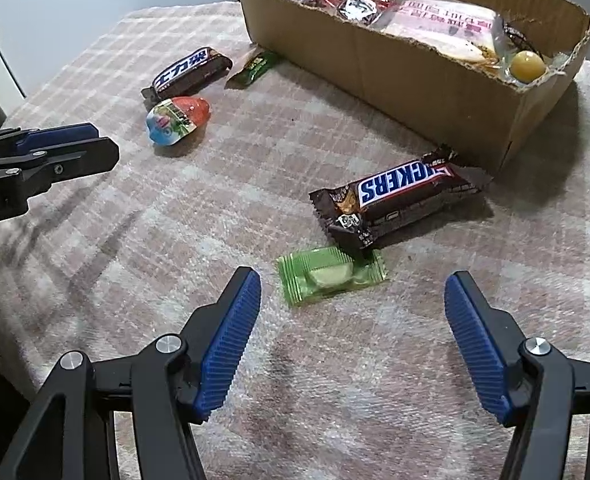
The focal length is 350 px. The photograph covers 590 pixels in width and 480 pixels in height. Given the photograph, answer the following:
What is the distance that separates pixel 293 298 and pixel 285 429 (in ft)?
0.193

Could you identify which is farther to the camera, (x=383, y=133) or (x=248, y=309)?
(x=383, y=133)

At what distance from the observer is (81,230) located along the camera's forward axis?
205mm

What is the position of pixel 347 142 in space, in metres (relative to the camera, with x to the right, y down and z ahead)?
(0.031, -0.058, 0.204)

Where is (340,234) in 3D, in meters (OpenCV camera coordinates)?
(0.021, -0.003, 0.160)

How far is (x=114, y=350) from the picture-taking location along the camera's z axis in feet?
0.524

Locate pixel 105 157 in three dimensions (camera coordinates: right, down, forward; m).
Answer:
(-0.107, -0.041, 0.172)

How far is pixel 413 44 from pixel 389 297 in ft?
0.393

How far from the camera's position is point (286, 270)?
0.165m

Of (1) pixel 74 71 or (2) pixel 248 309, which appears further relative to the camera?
(1) pixel 74 71

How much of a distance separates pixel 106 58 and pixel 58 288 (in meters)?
0.307

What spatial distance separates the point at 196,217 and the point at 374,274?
0.101 meters

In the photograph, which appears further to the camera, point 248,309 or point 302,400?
point 302,400

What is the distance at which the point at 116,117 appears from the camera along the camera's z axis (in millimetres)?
267

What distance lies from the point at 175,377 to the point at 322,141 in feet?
0.551

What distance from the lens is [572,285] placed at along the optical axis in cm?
13.0

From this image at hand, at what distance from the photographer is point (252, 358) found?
14.8 centimetres

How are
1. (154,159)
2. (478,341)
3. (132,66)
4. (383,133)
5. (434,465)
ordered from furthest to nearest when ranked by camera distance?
1. (132,66)
2. (154,159)
3. (383,133)
4. (434,465)
5. (478,341)

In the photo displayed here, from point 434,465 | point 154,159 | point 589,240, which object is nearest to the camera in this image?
point 434,465

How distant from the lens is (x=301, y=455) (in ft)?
0.403

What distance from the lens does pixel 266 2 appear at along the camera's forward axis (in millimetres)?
216

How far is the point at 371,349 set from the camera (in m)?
0.140

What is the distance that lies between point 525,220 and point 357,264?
0.092m
